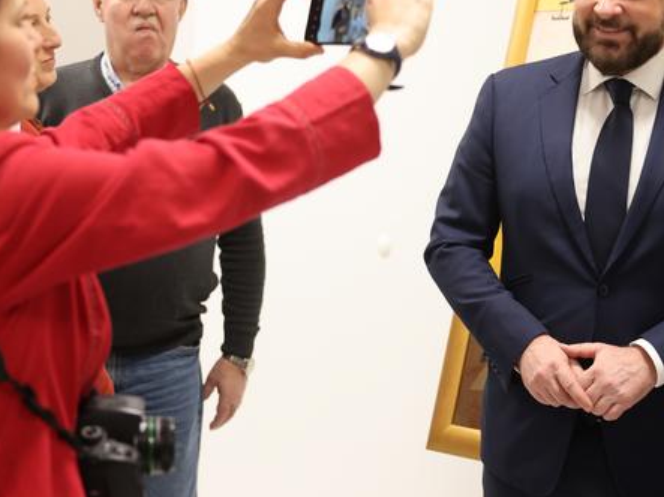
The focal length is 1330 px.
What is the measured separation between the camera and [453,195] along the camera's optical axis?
265 cm

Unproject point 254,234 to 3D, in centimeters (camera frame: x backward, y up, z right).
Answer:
(-330, 4, -19)

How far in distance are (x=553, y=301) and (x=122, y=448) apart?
3.86ft

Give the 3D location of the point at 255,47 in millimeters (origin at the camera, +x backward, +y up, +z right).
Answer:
(-1814, 274, -104)

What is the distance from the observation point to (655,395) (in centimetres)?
242

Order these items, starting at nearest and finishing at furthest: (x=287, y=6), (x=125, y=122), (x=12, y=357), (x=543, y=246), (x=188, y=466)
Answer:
1. (x=12, y=357)
2. (x=125, y=122)
3. (x=543, y=246)
4. (x=188, y=466)
5. (x=287, y=6)

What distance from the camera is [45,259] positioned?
1352mm

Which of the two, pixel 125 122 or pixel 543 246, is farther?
pixel 543 246

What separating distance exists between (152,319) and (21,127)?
0.49 meters

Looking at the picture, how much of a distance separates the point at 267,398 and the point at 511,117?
7.93 ft

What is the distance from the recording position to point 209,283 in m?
3.10

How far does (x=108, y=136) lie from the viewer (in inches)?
69.6

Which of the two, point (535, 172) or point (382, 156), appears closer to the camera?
point (535, 172)

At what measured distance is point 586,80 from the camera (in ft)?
8.44

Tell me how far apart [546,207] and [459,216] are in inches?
8.1

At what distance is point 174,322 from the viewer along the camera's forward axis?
297cm

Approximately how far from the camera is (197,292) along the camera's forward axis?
303 centimetres

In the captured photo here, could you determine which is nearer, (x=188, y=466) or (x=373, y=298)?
(x=188, y=466)

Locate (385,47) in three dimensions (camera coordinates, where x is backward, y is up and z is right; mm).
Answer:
(-1493, 227, 61)

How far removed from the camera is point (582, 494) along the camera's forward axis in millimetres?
2478

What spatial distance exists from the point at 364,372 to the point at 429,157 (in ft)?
2.51

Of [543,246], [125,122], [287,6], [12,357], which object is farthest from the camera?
[287,6]

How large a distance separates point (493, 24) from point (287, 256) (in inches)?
47.5
